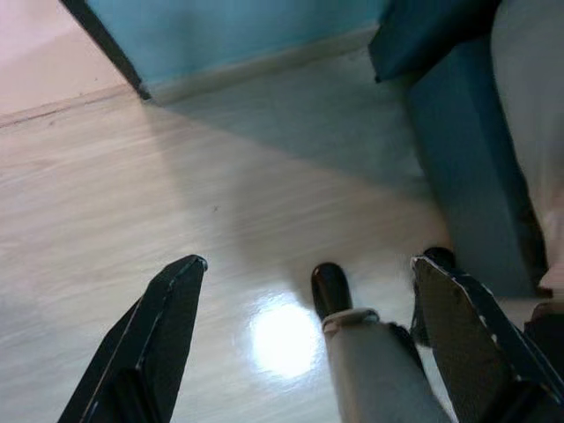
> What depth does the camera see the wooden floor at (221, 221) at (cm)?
About 64.2 cm
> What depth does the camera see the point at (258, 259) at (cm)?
About 63.9 cm
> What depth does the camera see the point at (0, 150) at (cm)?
About 65.1 cm
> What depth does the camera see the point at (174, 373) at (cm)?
About 8.2 cm
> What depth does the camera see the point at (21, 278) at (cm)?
About 62.4 cm
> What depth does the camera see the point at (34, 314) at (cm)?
About 61.8 cm
